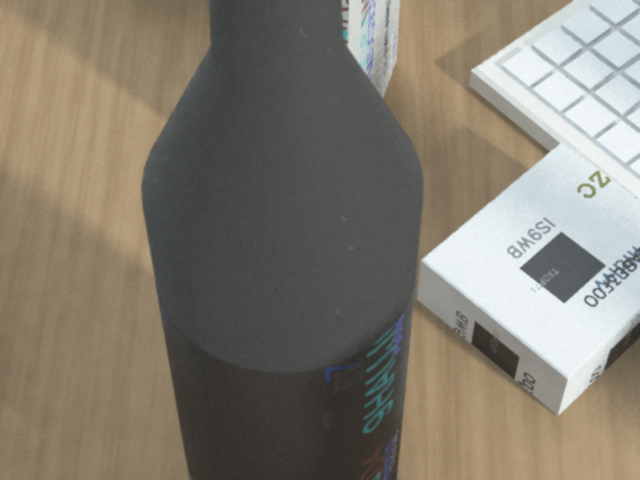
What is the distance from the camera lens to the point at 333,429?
0.42 meters

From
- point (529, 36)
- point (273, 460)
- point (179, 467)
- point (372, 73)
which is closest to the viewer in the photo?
point (273, 460)

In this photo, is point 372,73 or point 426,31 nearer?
point 372,73

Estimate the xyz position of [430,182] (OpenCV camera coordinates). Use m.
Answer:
(0.048, -0.025, 0.620)

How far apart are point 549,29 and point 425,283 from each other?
0.15 metres

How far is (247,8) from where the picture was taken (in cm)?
31.2

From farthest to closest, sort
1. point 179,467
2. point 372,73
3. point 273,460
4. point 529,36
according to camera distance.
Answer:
1. point 529,36
2. point 372,73
3. point 179,467
4. point 273,460

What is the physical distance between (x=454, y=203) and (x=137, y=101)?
5.97 inches

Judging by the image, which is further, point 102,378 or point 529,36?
point 529,36

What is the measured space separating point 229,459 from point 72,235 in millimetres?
190

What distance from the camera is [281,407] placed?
40.8 cm

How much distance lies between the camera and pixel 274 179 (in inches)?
13.57

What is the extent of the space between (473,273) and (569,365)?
0.05 meters

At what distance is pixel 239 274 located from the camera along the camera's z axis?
14.19 inches

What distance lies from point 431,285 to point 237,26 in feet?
0.87

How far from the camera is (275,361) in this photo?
388 millimetres

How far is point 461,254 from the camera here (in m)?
0.56

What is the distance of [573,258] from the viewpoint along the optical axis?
0.56 m

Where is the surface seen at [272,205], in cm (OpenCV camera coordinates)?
(-1.2, -0.8, 34.9)

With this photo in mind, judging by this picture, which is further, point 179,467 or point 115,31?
point 115,31

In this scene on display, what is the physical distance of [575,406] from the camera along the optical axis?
55.6 cm

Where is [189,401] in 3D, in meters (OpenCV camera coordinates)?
(-0.040, 0.049, 0.435)

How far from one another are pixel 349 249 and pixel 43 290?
0.848 ft
